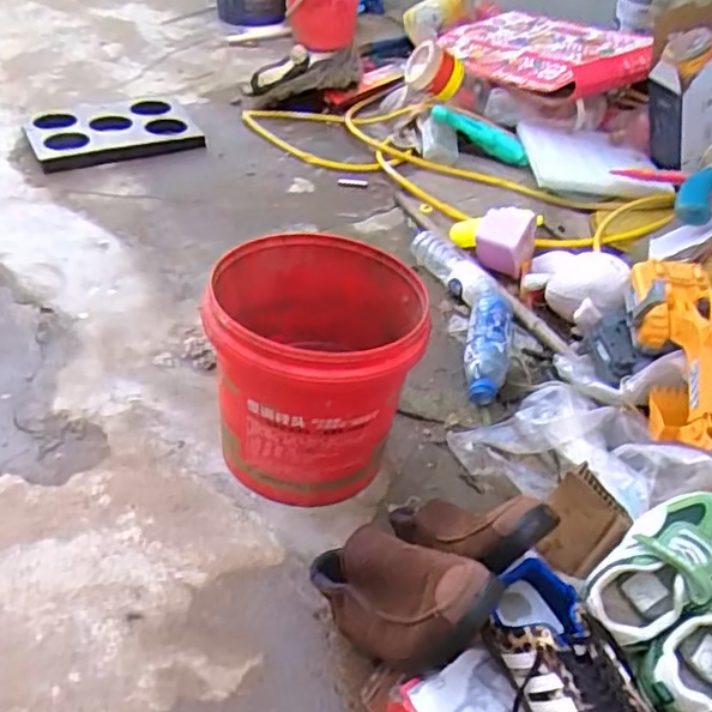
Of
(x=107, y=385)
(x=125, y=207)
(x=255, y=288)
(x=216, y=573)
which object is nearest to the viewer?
(x=216, y=573)

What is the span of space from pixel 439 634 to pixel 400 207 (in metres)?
1.042

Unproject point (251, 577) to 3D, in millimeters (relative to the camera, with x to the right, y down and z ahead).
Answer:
(-123, 259, 805)

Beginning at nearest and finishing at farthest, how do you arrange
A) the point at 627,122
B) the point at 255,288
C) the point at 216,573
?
the point at 216,573, the point at 255,288, the point at 627,122

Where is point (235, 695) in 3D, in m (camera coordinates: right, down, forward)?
(-0.126, 0.355, 0.713)

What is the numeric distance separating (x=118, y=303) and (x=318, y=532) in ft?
1.887

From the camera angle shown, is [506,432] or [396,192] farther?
[396,192]

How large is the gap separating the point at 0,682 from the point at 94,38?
1929mm

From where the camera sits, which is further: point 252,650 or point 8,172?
point 8,172

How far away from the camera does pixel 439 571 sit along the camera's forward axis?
1.873 ft

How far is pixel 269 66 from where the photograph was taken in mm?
1893

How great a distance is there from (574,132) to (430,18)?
702 mm

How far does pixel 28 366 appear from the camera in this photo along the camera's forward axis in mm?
1054

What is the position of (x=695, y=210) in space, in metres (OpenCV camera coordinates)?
(0.585, -0.250, 1.188)

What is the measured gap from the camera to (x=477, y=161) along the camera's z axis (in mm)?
1607

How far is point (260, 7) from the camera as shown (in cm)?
218.4

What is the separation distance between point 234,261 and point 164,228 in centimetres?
55.0

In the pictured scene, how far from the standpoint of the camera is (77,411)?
98.6 cm

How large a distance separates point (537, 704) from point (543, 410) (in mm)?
514

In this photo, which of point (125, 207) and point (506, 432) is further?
point (125, 207)

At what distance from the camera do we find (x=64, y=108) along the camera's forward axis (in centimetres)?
172.0

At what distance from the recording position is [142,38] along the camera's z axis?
204.1 centimetres

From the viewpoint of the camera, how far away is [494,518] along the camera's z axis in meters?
0.605
